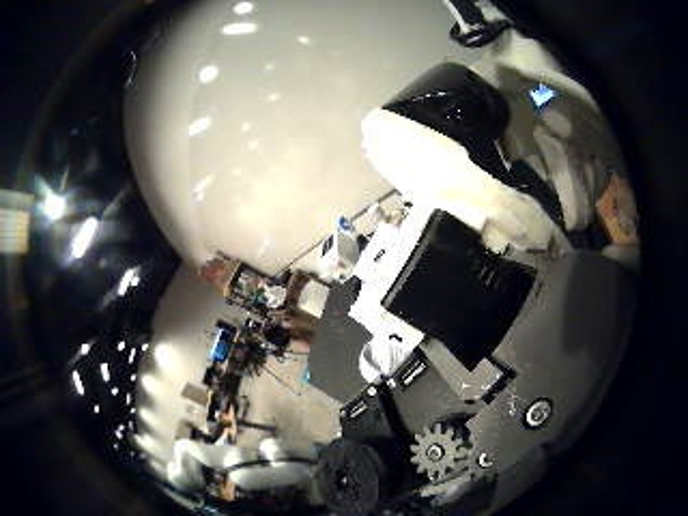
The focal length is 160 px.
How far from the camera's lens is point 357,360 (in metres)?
0.544

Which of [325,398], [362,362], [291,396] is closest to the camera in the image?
[362,362]

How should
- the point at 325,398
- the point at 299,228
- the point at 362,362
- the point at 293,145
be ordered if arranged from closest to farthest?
the point at 362,362
the point at 293,145
the point at 299,228
the point at 325,398

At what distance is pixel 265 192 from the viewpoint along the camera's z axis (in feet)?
3.379

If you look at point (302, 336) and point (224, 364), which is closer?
point (302, 336)

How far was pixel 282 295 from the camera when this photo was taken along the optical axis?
60.71 inches

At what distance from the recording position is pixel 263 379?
117.63 inches

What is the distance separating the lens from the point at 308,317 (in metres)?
1.628

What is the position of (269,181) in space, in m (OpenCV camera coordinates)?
(-0.468, -0.478, 0.946)

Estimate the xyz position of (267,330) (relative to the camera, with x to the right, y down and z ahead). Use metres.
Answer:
(-1.811, 1.817, 3.540)

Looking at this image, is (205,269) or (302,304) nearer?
(302,304)

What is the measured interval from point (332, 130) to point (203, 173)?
116.4 centimetres

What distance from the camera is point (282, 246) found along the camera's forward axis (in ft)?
5.118

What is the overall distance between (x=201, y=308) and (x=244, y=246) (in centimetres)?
476.0

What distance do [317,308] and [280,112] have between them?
1397 millimetres

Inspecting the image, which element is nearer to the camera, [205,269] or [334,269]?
[334,269]

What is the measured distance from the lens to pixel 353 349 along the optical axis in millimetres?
592

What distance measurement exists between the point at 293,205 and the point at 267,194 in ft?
0.675

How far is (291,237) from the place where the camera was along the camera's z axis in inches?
54.89

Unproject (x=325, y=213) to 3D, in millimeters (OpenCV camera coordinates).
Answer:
(-109, -275, 1058)

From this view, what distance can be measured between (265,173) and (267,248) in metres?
0.972

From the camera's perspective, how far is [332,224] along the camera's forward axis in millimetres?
1129

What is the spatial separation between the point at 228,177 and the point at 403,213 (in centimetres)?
121.6
